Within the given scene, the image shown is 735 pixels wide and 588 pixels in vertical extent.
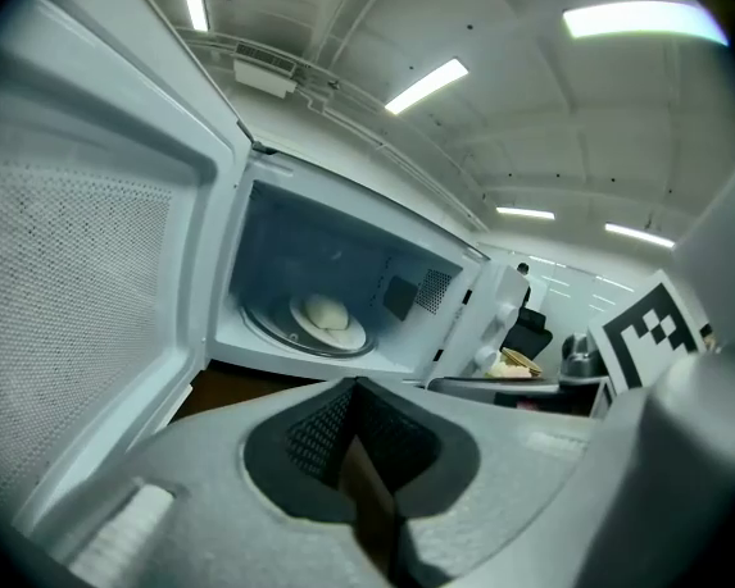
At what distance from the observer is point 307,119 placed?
2431 millimetres

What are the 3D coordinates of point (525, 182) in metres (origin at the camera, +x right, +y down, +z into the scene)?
(3.421, -2.343, 3.148)

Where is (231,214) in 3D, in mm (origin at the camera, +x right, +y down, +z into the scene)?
(-125, -72, 147)

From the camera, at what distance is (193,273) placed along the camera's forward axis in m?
0.115

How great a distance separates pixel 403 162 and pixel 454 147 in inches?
47.63

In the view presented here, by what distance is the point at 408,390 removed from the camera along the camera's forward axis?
0.093 metres

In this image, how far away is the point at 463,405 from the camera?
2.92 inches

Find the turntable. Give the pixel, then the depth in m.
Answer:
(264, 326), 0.239 m

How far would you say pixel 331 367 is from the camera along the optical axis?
0.243m

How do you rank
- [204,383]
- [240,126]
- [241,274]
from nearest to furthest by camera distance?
[240,126], [204,383], [241,274]

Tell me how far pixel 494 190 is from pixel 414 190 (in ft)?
6.669

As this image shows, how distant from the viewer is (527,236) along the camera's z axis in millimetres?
3791

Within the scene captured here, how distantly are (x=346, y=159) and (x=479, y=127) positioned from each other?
7.833 feet

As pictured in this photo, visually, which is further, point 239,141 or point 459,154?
point 459,154

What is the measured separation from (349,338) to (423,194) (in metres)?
4.280

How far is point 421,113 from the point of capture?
255.6 centimetres

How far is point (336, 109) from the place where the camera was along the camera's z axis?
7.568 feet

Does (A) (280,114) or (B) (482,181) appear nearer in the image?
(A) (280,114)
